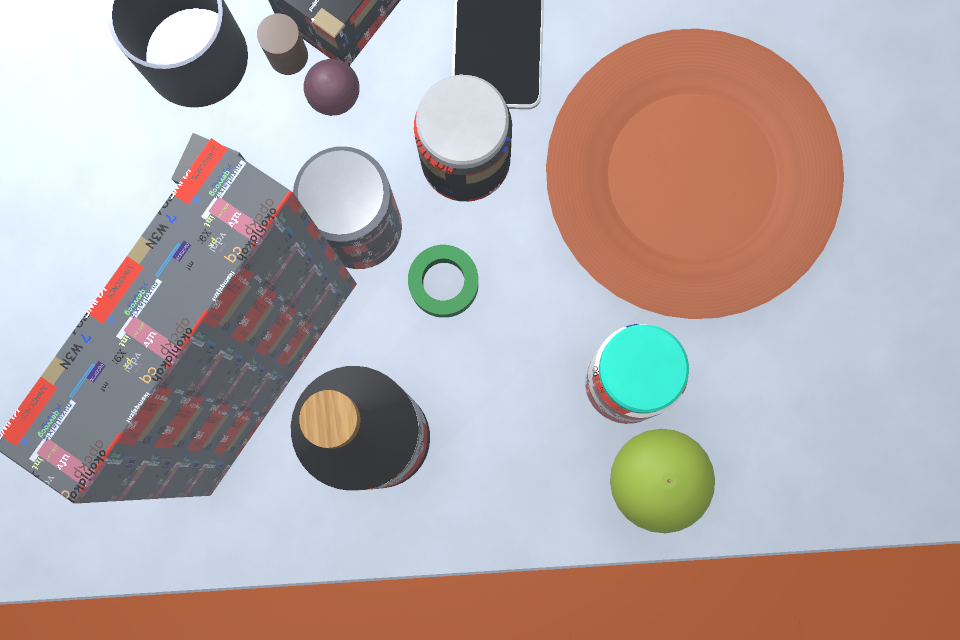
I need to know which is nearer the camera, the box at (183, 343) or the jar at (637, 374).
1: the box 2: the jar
1
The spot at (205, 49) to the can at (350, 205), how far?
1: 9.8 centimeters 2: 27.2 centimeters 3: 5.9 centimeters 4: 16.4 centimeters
4
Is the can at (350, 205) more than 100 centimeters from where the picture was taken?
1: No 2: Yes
1
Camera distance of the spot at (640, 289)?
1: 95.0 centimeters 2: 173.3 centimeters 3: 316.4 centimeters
1
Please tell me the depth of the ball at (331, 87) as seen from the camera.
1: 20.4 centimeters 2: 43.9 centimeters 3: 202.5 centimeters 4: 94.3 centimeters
4
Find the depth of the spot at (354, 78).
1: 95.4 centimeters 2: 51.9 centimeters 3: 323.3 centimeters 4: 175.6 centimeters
1
